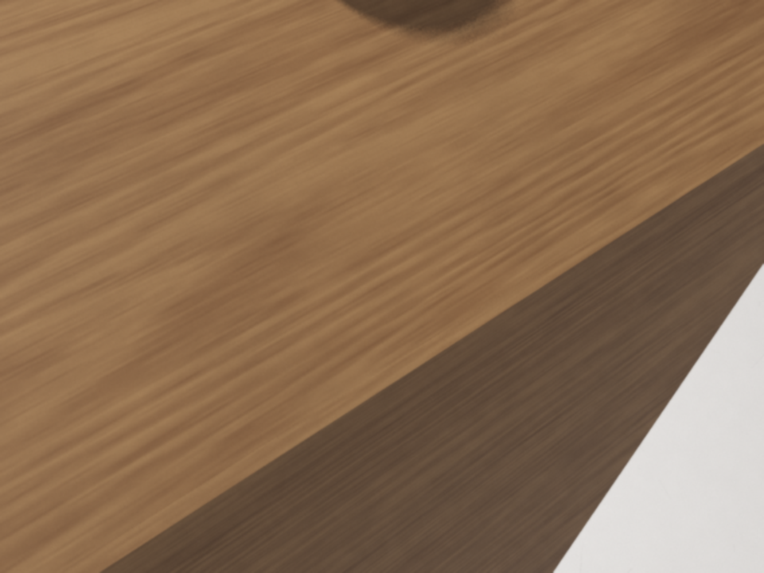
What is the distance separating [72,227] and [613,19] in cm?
18.8

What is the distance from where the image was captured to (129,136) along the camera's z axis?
0.35m

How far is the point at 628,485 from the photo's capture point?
7.243 ft

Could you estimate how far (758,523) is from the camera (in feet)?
7.30

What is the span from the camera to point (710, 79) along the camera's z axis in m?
0.42

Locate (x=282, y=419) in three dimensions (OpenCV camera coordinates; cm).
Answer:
(-2.1, 2.8, 30.5)

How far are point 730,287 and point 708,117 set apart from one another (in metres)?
0.13

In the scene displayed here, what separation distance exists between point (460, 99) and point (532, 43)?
0.04m

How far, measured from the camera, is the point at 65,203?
0.33m

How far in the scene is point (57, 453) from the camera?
0.938 feet

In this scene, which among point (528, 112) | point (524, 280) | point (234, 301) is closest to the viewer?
point (234, 301)

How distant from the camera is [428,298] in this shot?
1.110 feet

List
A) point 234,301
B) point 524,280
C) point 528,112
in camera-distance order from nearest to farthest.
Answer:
point 234,301 → point 524,280 → point 528,112

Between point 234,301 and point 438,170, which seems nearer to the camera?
point 234,301

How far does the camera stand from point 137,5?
0.38 metres

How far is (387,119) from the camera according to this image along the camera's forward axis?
376 mm

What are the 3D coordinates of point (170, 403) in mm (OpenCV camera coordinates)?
(-45, 25, 301)

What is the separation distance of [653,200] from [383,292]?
0.291 feet

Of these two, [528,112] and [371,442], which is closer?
[371,442]

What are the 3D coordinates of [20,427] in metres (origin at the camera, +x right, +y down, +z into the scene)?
(-0.073, 0.029, 0.288)

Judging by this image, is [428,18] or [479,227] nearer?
[479,227]

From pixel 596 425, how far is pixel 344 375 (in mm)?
228

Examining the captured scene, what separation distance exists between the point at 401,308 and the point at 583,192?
71 millimetres
